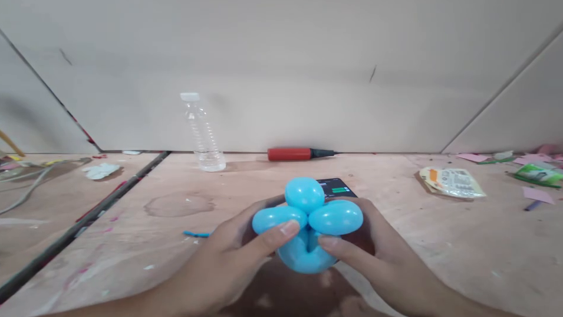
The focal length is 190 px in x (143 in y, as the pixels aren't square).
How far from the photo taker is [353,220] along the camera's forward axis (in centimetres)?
16.9

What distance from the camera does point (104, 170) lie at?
0.470 meters

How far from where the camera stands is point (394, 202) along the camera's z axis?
383 mm

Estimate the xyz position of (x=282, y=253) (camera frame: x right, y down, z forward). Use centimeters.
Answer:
(0.0, 11.7, 16.4)

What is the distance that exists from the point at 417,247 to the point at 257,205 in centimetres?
28.5

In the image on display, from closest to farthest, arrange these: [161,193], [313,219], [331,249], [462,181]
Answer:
1. [331,249]
2. [313,219]
3. [161,193]
4. [462,181]

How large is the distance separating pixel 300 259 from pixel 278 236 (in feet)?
0.142

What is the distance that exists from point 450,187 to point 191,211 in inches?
23.16

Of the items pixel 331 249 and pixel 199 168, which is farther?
pixel 199 168

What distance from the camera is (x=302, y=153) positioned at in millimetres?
546

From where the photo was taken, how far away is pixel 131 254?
0.848ft

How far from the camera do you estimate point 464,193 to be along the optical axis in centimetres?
39.7

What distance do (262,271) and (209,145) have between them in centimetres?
35.5

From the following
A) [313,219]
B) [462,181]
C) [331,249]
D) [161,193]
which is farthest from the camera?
[462,181]

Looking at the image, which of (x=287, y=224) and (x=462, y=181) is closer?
(x=287, y=224)

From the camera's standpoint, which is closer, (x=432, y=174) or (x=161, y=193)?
(x=161, y=193)

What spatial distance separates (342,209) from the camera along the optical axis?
0.175 m

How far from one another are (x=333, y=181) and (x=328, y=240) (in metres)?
0.296

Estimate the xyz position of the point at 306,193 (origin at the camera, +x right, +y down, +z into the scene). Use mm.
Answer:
(26, 49, 194)

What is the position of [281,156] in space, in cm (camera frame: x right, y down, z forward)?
(0.2, -0.7, 54.1)

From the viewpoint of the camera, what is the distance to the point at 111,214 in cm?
34.4

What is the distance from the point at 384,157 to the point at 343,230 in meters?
0.540

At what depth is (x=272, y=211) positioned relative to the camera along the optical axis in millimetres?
182
